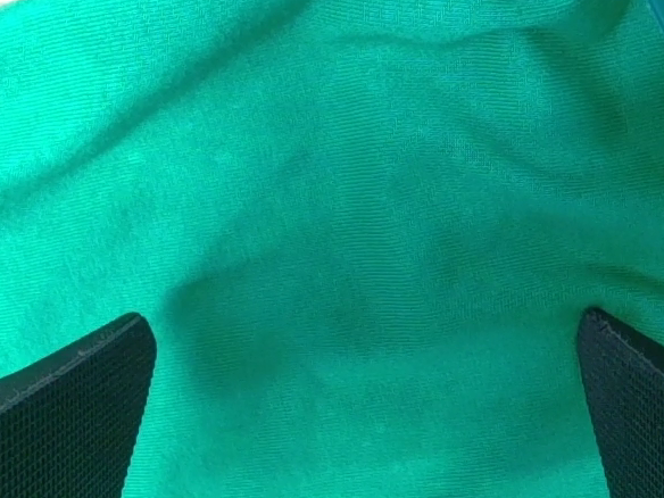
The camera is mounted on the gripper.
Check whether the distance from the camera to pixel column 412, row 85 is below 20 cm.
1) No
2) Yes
2
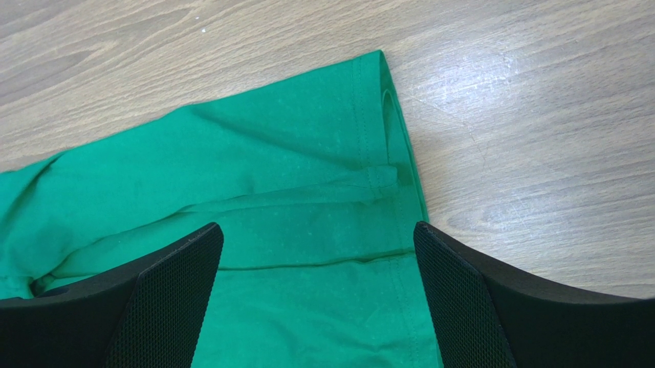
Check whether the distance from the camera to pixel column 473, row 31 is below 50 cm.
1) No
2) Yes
2
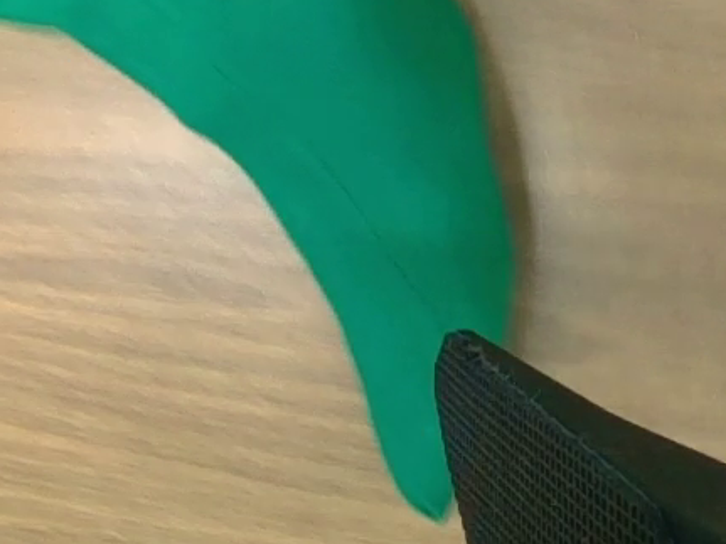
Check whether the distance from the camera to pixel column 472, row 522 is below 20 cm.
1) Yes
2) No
1
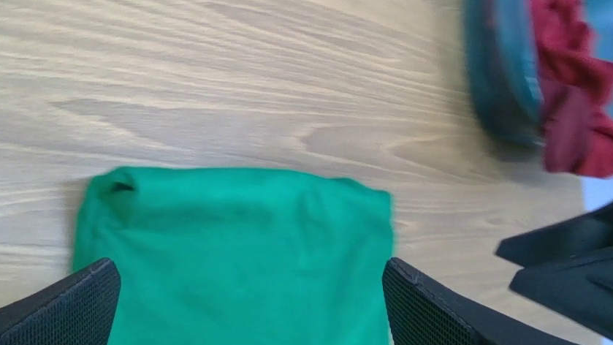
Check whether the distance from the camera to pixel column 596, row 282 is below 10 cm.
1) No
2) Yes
1
